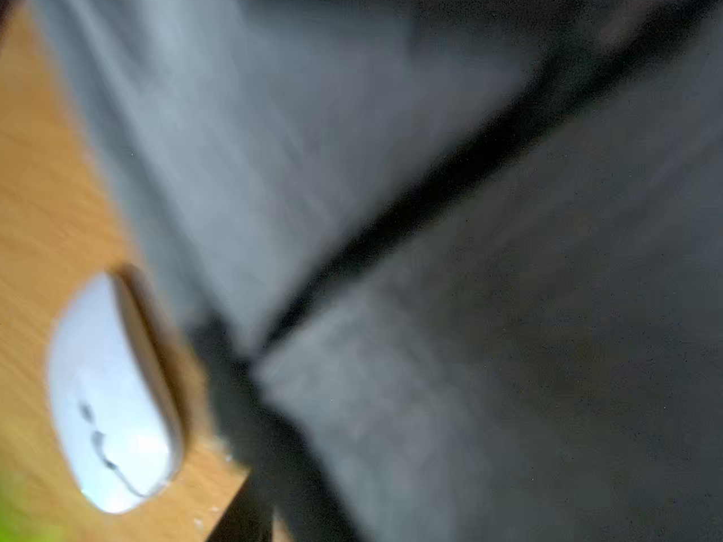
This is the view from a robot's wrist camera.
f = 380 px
Operator: How long is the mouse, measured along its longest visible side?
Robot: 10.7cm.
Operator: Range to the mouse?
Robot: 17.1cm.
